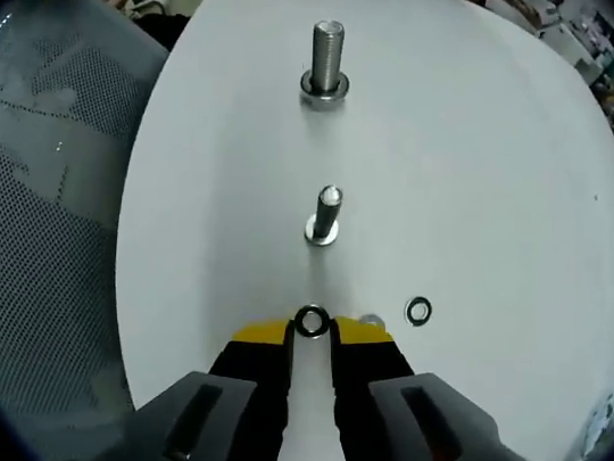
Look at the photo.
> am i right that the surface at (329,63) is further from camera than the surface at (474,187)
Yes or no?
No
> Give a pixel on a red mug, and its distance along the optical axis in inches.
This photo doesn't show any red mug.
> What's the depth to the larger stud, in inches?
Somewhere near 5.0 inches.
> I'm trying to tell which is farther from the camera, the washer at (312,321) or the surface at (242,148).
The surface at (242,148) sits farther back.
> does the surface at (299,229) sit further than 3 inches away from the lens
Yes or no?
Yes
